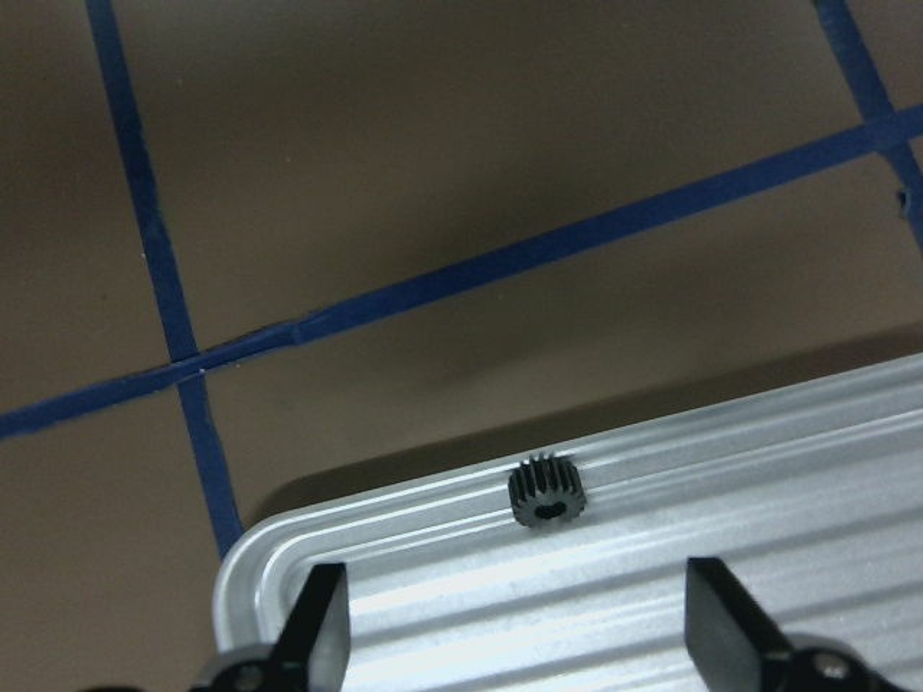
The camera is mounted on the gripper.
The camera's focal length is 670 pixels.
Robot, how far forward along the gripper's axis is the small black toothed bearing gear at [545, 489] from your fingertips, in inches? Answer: 1.3
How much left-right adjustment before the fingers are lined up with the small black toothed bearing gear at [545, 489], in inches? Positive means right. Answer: +0.4
